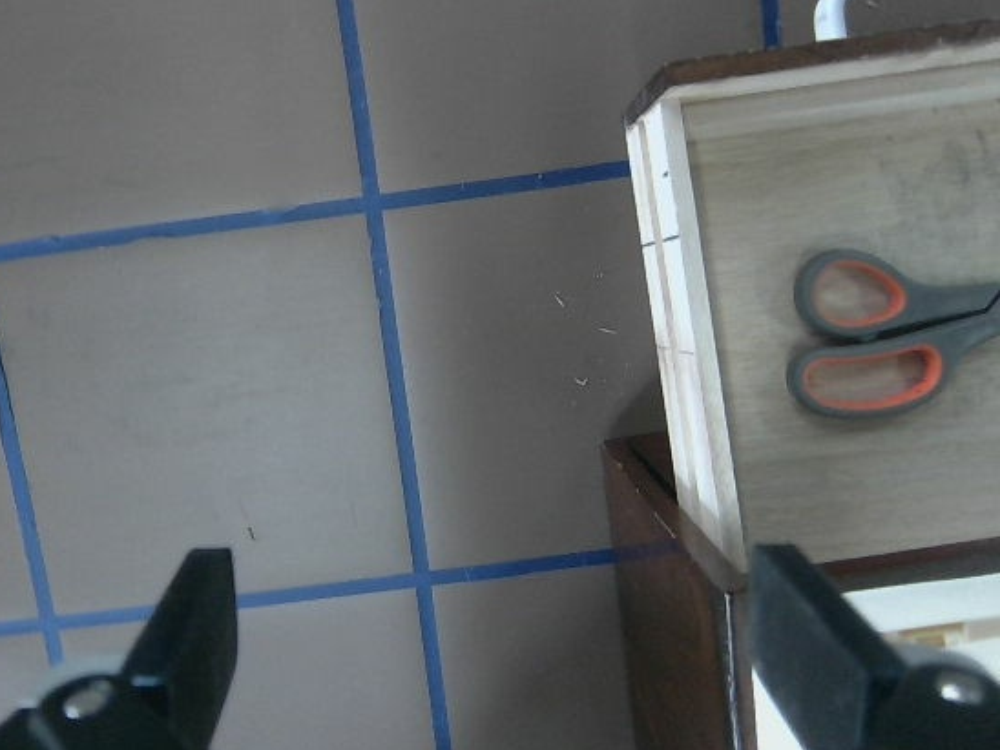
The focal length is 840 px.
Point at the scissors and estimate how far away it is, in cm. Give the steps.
Pixel: (913, 329)
Edge pixels: (887, 415), (900, 272)
Span in pixels = sqrt((900 - 887)^2 + (415 - 272)^2) = 144 px
Physical span: about 6.5 cm
Depth = focal length * physical span / span in pixels = 840 * 6.5 / 144 = 37.9 cm
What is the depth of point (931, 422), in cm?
38.6
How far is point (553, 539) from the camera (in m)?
0.52
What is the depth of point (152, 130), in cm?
49.8
